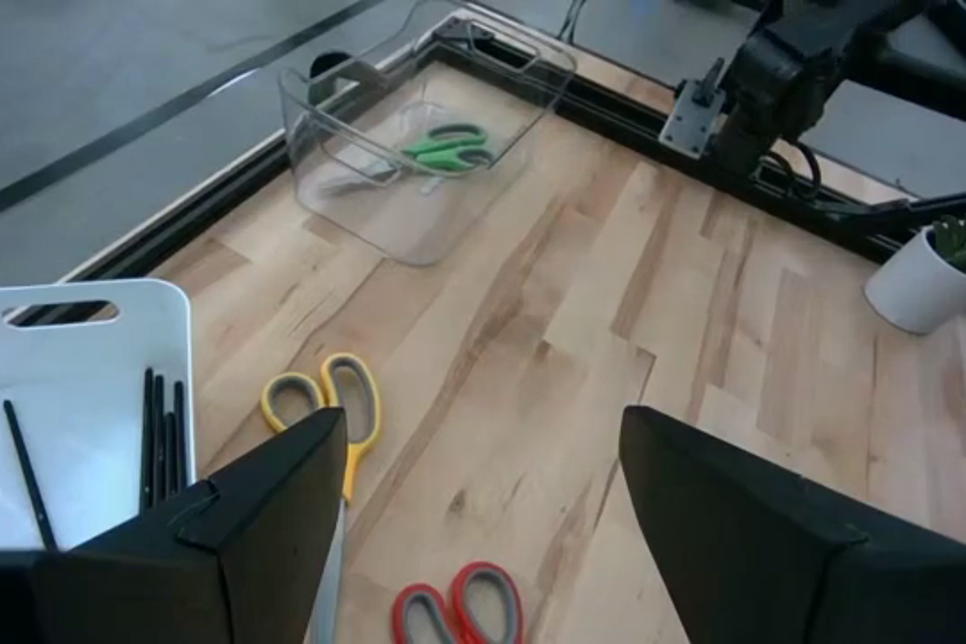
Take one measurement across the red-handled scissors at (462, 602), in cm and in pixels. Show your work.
Physical span ≈ 7.1 cm
Endpoints: (394, 602), (519, 602)
Span in pixels = 519 - 394 = 125 px
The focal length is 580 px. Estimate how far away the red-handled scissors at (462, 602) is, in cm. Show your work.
Distance = focal length · physical span / span in pixels = 580 · 7.1 / 125 = 32.9 cm
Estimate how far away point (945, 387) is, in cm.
51.3
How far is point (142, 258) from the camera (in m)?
0.42
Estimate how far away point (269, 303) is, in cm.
42.9
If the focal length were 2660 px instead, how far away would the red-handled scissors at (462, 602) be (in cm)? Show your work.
Distance = focal length · physical span / span in pixels = 2660 · 7.1 / 125 = 151.1 cm
